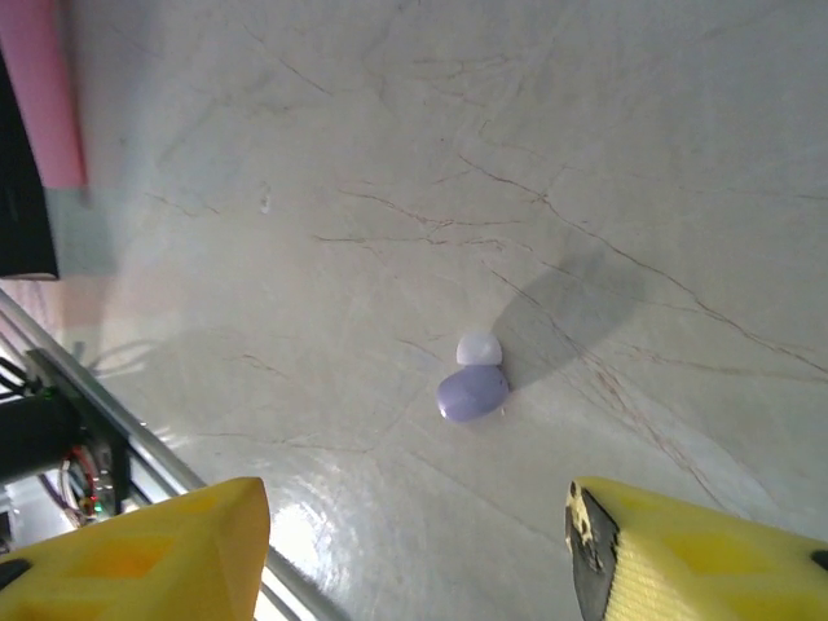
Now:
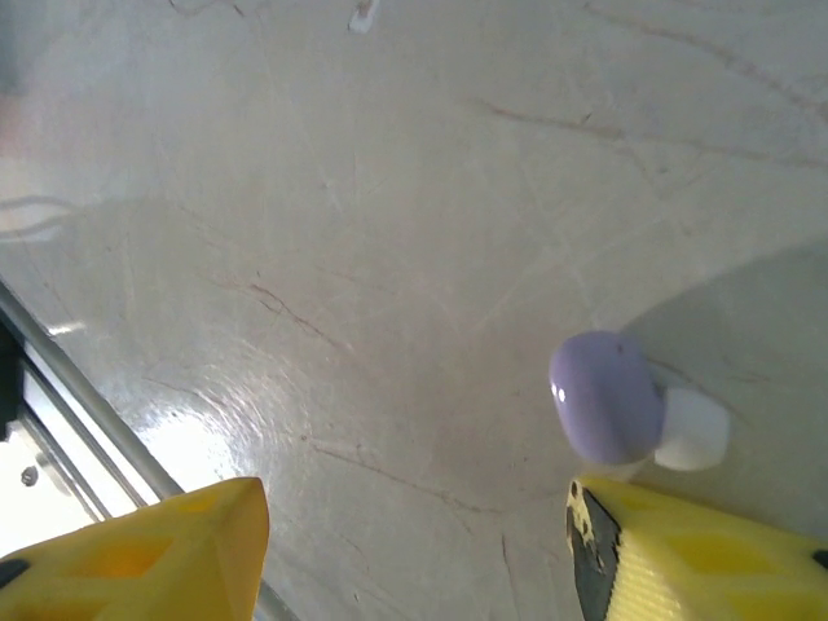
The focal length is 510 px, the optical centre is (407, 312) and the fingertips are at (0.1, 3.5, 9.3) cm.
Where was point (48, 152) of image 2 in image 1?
[136, 310]
